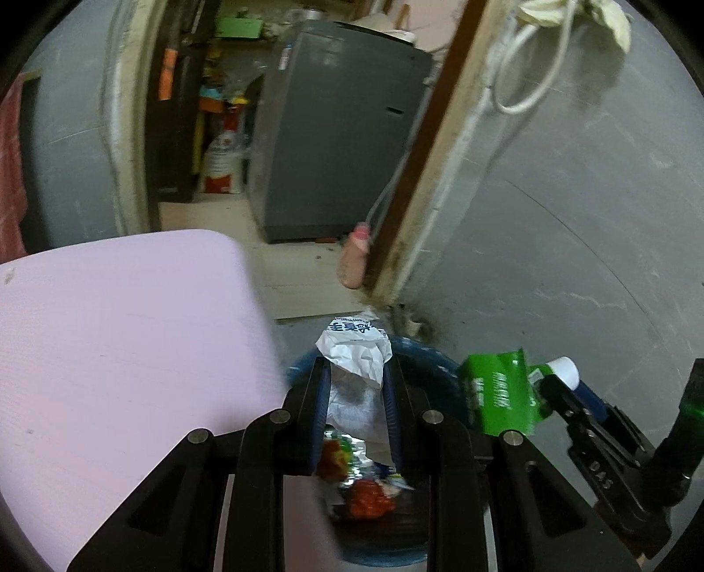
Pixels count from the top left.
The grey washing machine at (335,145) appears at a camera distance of 32 in.
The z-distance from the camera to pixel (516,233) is 22 in.
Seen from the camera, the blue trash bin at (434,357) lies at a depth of 13 in.
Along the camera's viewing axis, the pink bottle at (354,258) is 35 in out.
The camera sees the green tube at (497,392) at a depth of 5 in.
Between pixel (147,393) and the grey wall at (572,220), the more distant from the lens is the grey wall at (572,220).
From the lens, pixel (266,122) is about 31 in away.
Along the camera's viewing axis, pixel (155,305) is 6 in out.
